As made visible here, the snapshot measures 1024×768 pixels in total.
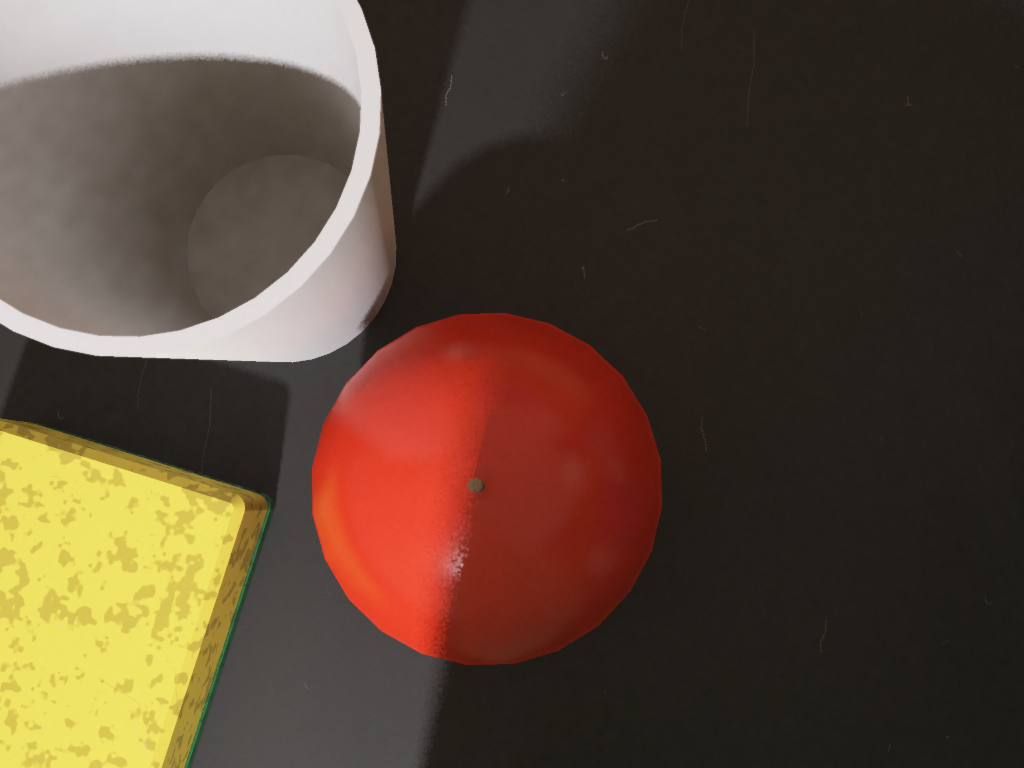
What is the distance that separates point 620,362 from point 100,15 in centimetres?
13.9

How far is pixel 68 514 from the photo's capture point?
0.260 metres

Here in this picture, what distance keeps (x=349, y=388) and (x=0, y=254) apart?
71 millimetres

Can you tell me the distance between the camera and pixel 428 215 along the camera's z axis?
0.295m

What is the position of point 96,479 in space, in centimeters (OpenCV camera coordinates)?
(-9.0, 2.1, 26.0)

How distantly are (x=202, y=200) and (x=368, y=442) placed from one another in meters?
0.098

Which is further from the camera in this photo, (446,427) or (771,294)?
(771,294)

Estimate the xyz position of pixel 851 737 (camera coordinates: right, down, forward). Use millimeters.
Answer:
(80, 83, 281)

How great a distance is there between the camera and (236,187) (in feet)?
0.962

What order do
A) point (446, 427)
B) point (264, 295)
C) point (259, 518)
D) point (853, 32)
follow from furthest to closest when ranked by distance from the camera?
point (853, 32)
point (259, 518)
point (446, 427)
point (264, 295)

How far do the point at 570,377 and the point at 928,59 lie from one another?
136 millimetres

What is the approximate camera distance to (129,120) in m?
0.248

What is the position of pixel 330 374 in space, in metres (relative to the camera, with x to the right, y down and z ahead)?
(-0.044, -0.002, 0.292)

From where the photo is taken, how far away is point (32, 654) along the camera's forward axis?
257 millimetres

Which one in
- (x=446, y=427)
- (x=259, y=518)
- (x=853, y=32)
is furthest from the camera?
(x=853, y=32)

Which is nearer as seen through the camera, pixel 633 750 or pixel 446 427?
pixel 446 427

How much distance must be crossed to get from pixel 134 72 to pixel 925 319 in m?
0.188

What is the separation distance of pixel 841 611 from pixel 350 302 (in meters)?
0.138

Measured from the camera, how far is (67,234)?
232 millimetres

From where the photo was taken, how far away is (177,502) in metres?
0.259

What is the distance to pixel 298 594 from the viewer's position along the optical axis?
0.944ft

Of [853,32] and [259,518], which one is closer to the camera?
[259,518]

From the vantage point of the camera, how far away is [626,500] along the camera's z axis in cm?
23.1
